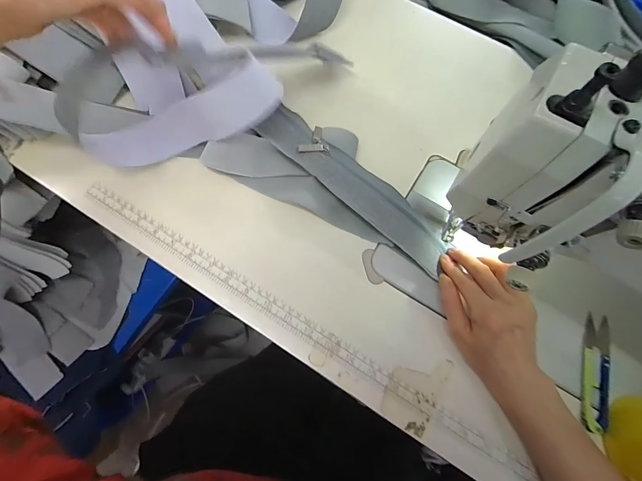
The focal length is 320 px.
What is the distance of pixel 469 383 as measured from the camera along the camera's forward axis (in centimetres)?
32.2

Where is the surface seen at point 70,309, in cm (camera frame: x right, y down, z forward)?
(-42.9, 11.8, 54.3)

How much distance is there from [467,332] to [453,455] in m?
0.12

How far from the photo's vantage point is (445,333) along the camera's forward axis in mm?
334

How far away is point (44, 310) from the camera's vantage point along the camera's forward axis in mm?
534

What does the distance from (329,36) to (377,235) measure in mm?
320

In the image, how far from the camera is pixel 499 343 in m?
0.29

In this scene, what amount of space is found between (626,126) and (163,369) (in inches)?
45.92

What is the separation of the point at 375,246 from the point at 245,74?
229 millimetres

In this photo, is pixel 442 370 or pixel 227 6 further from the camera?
pixel 227 6

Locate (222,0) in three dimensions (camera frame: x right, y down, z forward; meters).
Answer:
(-0.128, -0.313, 0.413)

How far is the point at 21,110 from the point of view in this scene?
350 mm

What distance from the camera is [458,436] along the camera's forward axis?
309mm

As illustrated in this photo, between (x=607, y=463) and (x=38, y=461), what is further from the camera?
(x=607, y=463)

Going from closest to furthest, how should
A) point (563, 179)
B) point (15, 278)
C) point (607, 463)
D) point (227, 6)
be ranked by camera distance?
point (563, 179) < point (607, 463) < point (227, 6) < point (15, 278)

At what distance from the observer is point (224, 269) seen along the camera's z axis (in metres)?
0.35

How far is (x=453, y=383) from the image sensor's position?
32.2 cm

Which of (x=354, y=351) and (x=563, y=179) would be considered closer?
(x=563, y=179)

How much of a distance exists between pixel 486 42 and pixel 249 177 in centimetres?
38.6

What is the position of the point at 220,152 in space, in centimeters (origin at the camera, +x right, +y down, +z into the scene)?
(-11.8, -10.2, 36.9)

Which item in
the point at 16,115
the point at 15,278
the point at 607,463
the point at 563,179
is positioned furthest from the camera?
the point at 15,278

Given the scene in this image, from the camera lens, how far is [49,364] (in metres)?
0.51

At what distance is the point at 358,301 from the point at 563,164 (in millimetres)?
226
